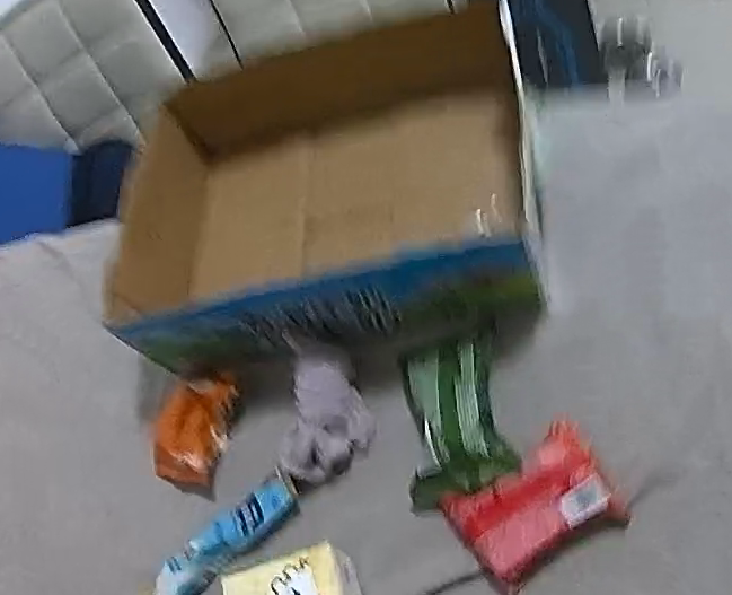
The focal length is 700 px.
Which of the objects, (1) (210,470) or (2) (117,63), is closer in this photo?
(1) (210,470)

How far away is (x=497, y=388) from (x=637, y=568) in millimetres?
177

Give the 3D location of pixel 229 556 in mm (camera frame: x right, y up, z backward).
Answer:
(-119, -202, -535)

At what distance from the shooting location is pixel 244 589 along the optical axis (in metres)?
0.487

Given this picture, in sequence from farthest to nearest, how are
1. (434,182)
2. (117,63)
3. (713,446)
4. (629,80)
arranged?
(629,80) > (117,63) > (434,182) > (713,446)

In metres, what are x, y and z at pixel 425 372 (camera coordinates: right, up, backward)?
(0.047, -0.058, -0.542)

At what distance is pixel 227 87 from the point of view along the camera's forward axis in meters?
0.682

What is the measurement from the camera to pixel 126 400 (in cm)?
66.6

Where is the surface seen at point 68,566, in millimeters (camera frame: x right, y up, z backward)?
(-305, -238, -602)

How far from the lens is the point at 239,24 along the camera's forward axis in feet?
4.205

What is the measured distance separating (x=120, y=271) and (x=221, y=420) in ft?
0.509

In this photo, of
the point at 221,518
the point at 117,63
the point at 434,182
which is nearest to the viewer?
the point at 221,518

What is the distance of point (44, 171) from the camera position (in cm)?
118.4

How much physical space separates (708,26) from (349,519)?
5.698 feet

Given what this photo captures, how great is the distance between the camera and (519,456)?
1.620 feet

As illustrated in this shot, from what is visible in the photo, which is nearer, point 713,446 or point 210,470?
point 713,446

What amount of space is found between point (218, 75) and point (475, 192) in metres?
0.284

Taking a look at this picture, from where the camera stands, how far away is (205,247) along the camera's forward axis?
70.2 cm

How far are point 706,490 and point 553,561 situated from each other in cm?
12.4

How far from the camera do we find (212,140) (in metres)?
0.744

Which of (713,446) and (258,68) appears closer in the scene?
(713,446)

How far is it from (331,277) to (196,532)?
9.90 inches

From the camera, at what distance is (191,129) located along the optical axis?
2.373 ft
